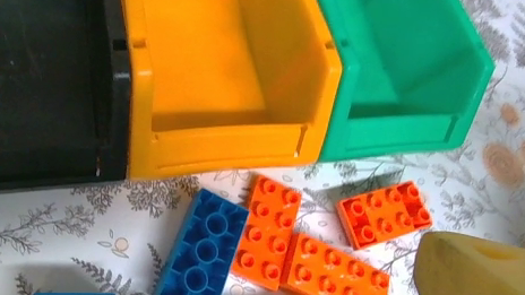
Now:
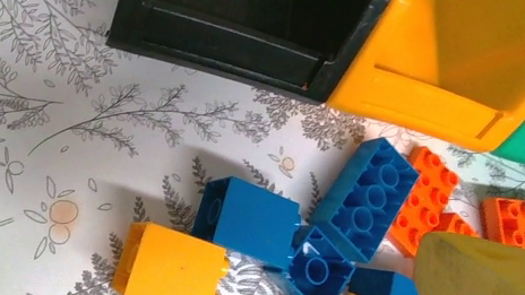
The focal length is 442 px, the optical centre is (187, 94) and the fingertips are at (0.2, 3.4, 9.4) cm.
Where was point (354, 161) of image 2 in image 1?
[186, 217]
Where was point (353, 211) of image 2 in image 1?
[185, 274]
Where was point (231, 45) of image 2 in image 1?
[4, 163]
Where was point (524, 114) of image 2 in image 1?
[325, 120]
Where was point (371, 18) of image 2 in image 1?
[121, 97]
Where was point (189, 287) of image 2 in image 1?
out of view
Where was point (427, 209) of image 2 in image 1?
[274, 237]
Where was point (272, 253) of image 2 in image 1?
out of view
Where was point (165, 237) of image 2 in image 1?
out of view
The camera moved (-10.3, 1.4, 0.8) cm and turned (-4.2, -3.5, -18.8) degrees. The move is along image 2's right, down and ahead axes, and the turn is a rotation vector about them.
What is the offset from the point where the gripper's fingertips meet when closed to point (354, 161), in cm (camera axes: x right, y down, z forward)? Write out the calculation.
In image 1: (186, 217)
Lens distortion: small
With the camera's turn undone = (186, 217) rotated by (4.2, 3.5, 18.8) degrees = (179, 181)
Parallax in x = 179 - 354 = -175 px
Pixels from centre = 179 - 187 = -8 px
Depth = (focal length × move right - pixels from centre × move ahead) / parallax = (442 × (-10.3) - (-8) × 0.8) / (-175) = (-4552.6 - (-6.4)) / (-175) = -4546.2 / (-175) = 26.0 cm
Right of the camera = (x - centre x) × depth / focal length = (354 - 187) × 26.0 / 442 = 9.8 cm
Down from the camera = (y - centre y) × depth / focal length = (161 - 94) × 26.0 / 442 = 3.9 cm
Offset = (right, down, depth) - fingertips = (9.8, 3.9, 26.0) - (0.2, 3.4, 9.4) = (9.6, 0.5, 16.6) cm
Between the fingers? no
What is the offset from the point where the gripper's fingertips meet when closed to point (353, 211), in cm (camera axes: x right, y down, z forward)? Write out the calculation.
In image 1: (185, 274)
Lens distortion: small
With the camera's turn undone = (185, 274) rotated by (4.2, 3.5, 18.8) degrees = (160, 232)
Parallax in x = 160 - 353 = -193 px
Pixels from centre = 160 - 187 = -27 px
Depth = (focal length × move right - pixels from centre × move ahead) / parallax = (442 × (-10.3) - (-27) × 0.8) / (-193) = (-4552.6 - (-21.6)) / (-193) = -4531 / (-193) = 23.5 cm
Right of the camera = (x - centre x) × depth / focal length = (353 - 187) × 23.5 / 442 = 8.8 cm
Down from the camera = (y - centre y) × depth / focal length = (211 - 94) × 23.5 / 442 = 6.2 cm
Offset = (right, down, depth) - fingertips = (8.8, 6.2, 23.5) - (0.2, 3.4, 9.4) = (8.6, 2.8, 14.1) cm
Between the fingers? no
